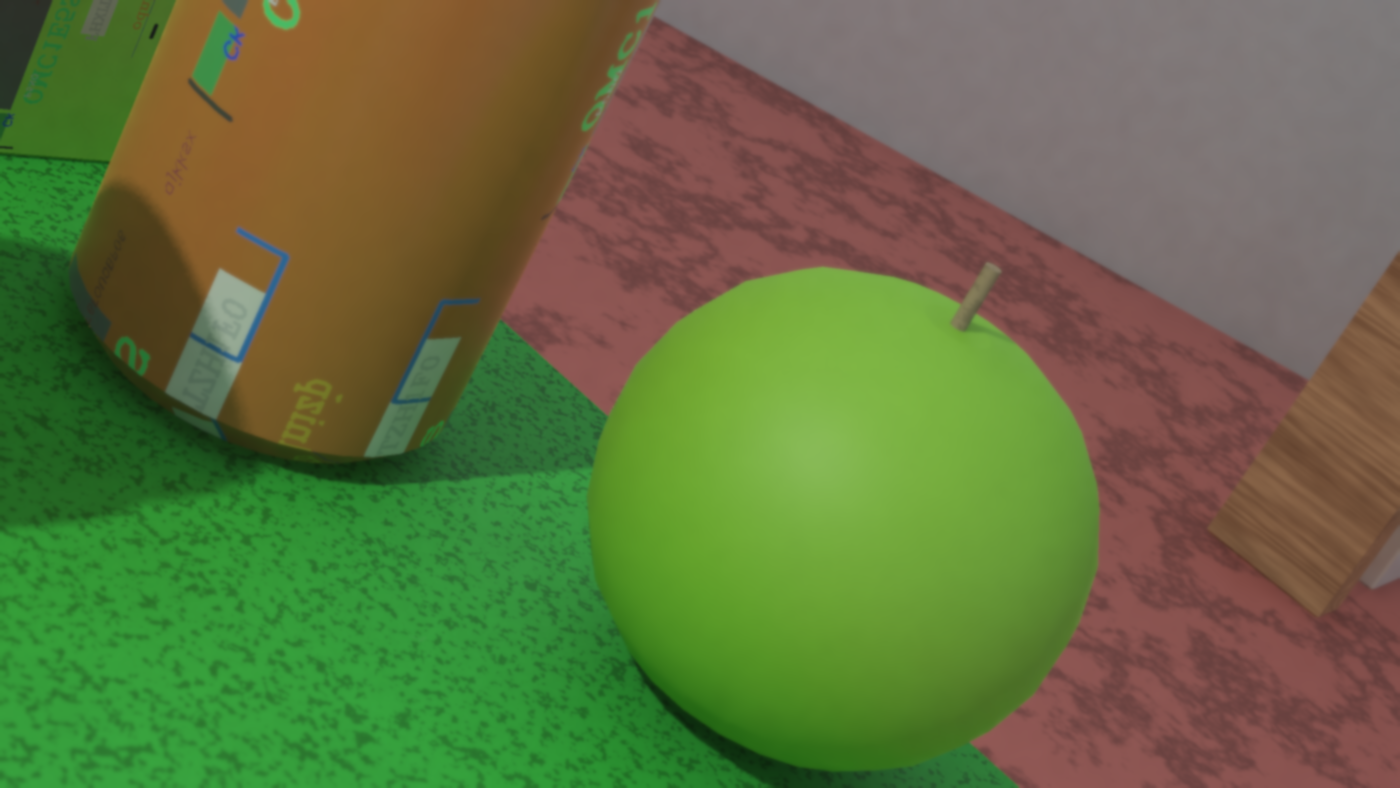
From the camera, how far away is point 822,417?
0.303 m

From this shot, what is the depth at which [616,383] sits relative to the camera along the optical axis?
226.0 centimetres

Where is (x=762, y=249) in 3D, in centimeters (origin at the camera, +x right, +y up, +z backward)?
(7.6, 17.6, -277.0)

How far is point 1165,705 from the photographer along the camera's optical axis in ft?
7.324

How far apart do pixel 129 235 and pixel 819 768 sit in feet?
0.416

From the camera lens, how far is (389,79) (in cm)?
31.0

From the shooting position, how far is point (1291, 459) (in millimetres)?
2607

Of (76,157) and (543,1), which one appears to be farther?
(76,157)

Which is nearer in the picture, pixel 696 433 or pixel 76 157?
pixel 696 433

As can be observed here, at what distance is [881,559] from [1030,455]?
2.8 cm

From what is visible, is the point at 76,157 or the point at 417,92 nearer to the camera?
the point at 417,92

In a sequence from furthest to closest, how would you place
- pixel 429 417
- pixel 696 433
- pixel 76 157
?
1. pixel 76 157
2. pixel 429 417
3. pixel 696 433

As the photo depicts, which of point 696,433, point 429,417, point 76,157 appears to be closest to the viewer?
point 696,433

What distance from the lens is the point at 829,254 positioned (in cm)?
286.7

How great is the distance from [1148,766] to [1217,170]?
1413mm

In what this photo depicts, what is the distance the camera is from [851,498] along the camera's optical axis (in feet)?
0.981

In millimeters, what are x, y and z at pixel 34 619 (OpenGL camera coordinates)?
(-83, -28, -286)

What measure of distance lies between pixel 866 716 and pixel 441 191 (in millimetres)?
94

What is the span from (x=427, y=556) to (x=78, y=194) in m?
0.097

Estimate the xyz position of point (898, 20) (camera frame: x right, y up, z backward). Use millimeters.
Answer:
(289, 544, -3315)

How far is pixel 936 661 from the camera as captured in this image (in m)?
0.305

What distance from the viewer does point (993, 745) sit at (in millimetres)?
2003

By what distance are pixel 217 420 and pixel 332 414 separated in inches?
0.66
